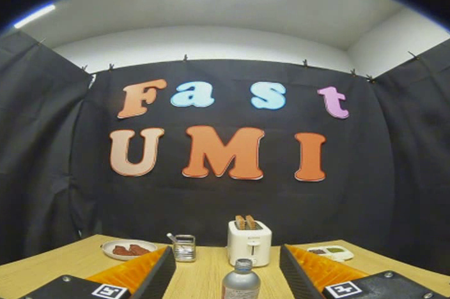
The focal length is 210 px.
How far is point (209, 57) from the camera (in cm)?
135.1
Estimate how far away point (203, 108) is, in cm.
100.2
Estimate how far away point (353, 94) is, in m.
0.95
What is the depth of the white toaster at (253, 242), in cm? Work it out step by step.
Real span ≈ 13.6 cm
Endpoints: (227, 242), (270, 243)
Span in pixels = √((270 - 227)² + (243 - 242)²) = 43 px
Depth = focal length × real span / span in pixels = 210 × 13.6 / 43 = 66.4 cm
